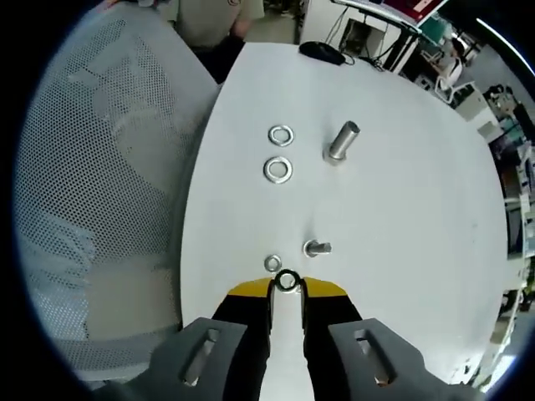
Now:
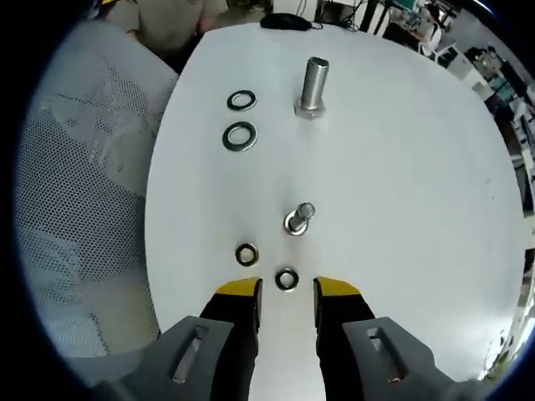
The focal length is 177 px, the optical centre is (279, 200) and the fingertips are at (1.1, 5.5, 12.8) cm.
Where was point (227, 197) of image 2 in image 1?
[262, 219]
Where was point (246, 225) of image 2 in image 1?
[275, 243]
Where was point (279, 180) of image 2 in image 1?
[304, 213]
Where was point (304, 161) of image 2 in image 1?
[325, 201]
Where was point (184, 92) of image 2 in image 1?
[226, 110]
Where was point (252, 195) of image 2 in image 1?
[282, 221]
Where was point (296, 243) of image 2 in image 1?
[310, 261]
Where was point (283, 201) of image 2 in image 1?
[305, 231]
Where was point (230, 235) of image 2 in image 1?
[261, 248]
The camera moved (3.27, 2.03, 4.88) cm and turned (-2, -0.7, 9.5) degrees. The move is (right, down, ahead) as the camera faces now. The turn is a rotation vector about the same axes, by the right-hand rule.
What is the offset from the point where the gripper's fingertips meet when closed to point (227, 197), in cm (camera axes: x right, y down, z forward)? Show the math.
Match in image 1: (262, 219)
Lens distortion: small
With the camera's turn undone = (262, 219) rotated by (2, 0.7, -9.5) degrees = (267, 215)
Shift in x = 267 − 227 = 40 px
Pixels from centre = 267 − 279 = -12 px
Depth = (focal length × move right − pixels from centre × move ahead) ÷ shift = (177 × 3.27 − (-12) × 4.88) ÷ 40 = (578.79 − (-58.56)) ÷ 40 = 637.35 ÷ 40 = 15.9 cm
Right of the camera = (x − centre x) × depth ÷ focal length = (227 − 279) × 15.9 ÷ 177 = -4.7 cm
Down from the camera = (y − centre y) × depth ÷ focal length = (197 − 200) × 15.9 ÷ 177 = -0.3 cm
From the fingertips = (right, down, depth) − fingertips = (-4.7, -0.3, 15.9) − (1.1, 5.5, 12.8) = (-5.8, -5.8, 3.1) cm
Is that point where the fingertips would close? no
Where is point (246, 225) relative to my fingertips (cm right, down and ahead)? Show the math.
Match in image 1: (275, 243)
Lens distortion: small
With the camera's turn undone = (275, 243) rotated by (2, 0.7, -9.5) degrees = (284, 236)
Shift in x = 284 − 246 = 38 px
Pixels from centre = 284 − 279 = 5 px
Depth = (focal length × move right − pixels from centre × move ahead) ÷ shift = (177 × 3.27 − 5 × 4.88) ÷ 38 = (578.79 − 24.4) ÷ 38 = 554.39 ÷ 38 = 14.6 cm
Right of the camera = (x − centre x) × depth ÷ focal length = (246 − 279) × 14.6 ÷ 177 = -2.7 cm
Down from the camera = (y − centre y) × depth ÷ focal length = (225 − 200) × 14.6 ÷ 177 = 2.1 cm
From the fingertips = (right, down, depth) − fingertips = (-2.7, 2.1, 14.6) − (1.1, 5.5, 12.8) = (-3.8, -3.4, 1.8) cm
Is that point where the fingertips would close? no
